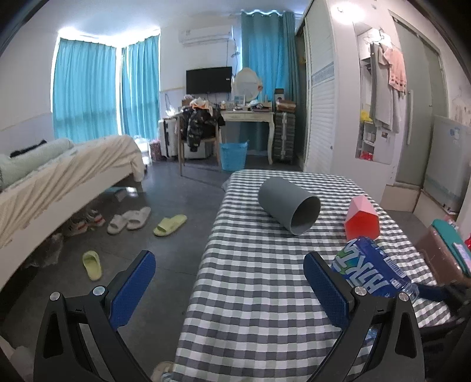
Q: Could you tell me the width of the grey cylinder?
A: 0.06 meters
